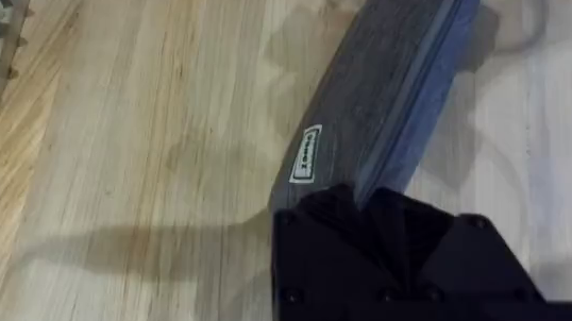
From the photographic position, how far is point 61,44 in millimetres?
271

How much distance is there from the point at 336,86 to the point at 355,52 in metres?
0.028

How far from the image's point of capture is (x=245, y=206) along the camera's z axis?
0.271 meters

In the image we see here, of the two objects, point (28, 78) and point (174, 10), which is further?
point (174, 10)

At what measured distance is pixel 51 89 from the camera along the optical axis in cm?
26.3

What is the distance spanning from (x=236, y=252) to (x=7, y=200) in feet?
0.501

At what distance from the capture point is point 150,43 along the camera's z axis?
0.935 ft

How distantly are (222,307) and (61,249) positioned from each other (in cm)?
11.1

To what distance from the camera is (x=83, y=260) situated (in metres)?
0.242

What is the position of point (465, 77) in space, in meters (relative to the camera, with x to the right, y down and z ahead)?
(0.149, -0.069, 0.332)

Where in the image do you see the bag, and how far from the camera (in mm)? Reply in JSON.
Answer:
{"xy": [384, 108], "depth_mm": 215}

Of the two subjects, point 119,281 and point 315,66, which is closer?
point 119,281

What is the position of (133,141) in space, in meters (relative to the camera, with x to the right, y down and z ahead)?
(-0.107, -0.013, 0.266)

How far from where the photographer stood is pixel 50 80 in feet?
0.866

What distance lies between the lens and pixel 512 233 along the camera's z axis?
30.8 cm

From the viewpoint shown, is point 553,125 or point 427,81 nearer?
point 427,81

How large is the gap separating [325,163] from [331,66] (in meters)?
0.096

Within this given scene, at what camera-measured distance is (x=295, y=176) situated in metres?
0.243

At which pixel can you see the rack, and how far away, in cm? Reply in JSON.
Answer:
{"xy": [1, 64], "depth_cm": 25.1}
